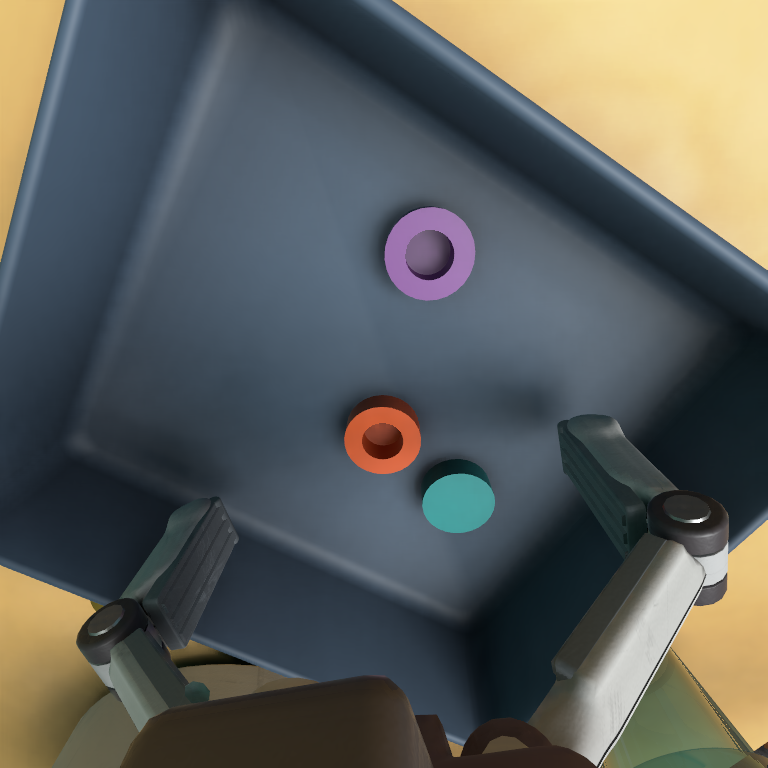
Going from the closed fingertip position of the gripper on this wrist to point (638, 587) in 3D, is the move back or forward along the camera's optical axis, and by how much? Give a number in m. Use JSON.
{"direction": "back", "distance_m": 0.057}

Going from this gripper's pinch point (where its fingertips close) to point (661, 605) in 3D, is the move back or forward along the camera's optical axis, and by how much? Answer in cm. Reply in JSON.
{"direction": "back", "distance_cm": 5.8}

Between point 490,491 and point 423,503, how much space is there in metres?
0.020

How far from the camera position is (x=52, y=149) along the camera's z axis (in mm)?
76

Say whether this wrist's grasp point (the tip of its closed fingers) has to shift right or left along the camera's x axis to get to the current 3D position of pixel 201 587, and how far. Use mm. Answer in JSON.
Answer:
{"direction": "left", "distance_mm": 45}

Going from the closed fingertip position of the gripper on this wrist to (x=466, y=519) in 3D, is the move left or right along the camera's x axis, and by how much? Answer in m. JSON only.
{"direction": "right", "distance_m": 0.024}

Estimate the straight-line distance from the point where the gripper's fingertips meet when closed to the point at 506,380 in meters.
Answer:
0.045

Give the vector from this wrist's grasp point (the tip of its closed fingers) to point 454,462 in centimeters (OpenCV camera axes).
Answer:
(2.0, -0.2, 1.5)

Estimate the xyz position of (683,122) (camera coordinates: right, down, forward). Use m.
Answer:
(0.075, -0.065, 0.115)

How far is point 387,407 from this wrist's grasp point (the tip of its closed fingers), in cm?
2.0

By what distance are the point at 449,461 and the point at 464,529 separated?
0.87 inches

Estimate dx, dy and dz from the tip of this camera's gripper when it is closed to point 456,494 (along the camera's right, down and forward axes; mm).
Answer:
(21, 7, 12)

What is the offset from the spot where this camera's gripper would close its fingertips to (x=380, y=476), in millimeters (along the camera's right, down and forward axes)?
(-2, 3, 21)

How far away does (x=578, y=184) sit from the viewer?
3.51 inches

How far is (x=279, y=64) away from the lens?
10.5 centimetres

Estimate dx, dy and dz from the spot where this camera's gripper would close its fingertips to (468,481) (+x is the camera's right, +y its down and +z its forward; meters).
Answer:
(0.024, 0.002, 0.011)

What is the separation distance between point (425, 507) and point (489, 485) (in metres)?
0.020

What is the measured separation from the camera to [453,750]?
0.215 meters

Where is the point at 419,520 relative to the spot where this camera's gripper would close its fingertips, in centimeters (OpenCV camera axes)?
(1.1, 1.9, 2.7)

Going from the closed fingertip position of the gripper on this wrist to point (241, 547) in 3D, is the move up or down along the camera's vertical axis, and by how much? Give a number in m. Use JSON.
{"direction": "down", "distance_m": 0.026}
